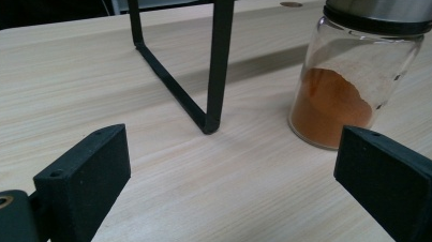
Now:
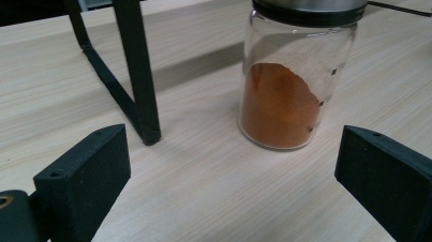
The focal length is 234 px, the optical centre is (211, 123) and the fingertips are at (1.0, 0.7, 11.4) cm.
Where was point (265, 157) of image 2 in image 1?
[316, 154]
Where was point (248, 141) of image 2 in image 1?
[299, 139]
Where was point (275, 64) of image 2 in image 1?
[329, 70]
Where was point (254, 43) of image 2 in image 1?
[318, 47]
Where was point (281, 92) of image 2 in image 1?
[334, 95]
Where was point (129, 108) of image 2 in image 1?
[186, 100]
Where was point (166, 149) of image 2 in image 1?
[223, 139]
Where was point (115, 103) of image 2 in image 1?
[171, 95]
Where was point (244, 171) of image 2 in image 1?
[296, 164]
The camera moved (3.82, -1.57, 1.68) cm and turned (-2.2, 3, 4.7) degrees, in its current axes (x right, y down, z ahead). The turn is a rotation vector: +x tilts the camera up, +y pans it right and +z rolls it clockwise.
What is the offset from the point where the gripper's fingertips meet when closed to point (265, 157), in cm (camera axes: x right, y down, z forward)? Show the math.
Same point in image 1: (316, 154)
Lens distortion: small
With the camera's turn undone = (316, 154) rotated by (2.2, -3, -4.7) degrees = (303, 136)
Parallax in x = 303 - 265 = 38 px
Pixels from centre = 303 - 211 = 92 px
Depth = (focal length × move right - pixels from centre × move ahead) / parallax = (234 × 3.82 - 92 × 1.68) / 38 = (893.88 - 154.56) / 38 = 739.32 / 38 = 19.5 cm
Right of the camera = (x - centre x) × depth / focal length = (265 - 211) × 19.5 / 234 = 4.5 cm
Down from the camera = (y - centre y) × depth / focal length = (157 - 123) × 19.5 / 234 = 2.8 cm
Offset = (right, down, depth) - fingertips = (4.5, 2.8, 19.5) - (1.0, 0.7, 11.4) = (3.5, 2.1, 8.1) cm
Between the fingers? no
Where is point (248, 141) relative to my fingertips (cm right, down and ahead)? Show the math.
Same point in image 1: (299, 139)
Lens distortion: small
With the camera's turn undone = (299, 139) rotated by (2.2, -3, -4.7) degrees = (286, 123)
Parallax in x = 286 - 248 = 38 px
Pixels from centre = 286 - 211 = 75 px
Depth = (focal length × move right - pixels from centre × move ahead) / parallax = (234 × 3.82 - 75 × 1.68) / 38 = (893.88 - 126) / 38 = 767.88 / 38 = 20.2 cm
Right of the camera = (x - centre x) × depth / focal length = (248 - 211) × 20.2 / 234 = 3.2 cm
Down from the camera = (y - centre y) × depth / focal length = (141 - 123) × 20.2 / 234 = 1.6 cm
Offset = (right, down, depth) - fingertips = (3.2, 1.6, 20.2) - (1.0, 0.7, 11.4) = (2.2, 0.9, 8.8) cm
Between the fingers? no
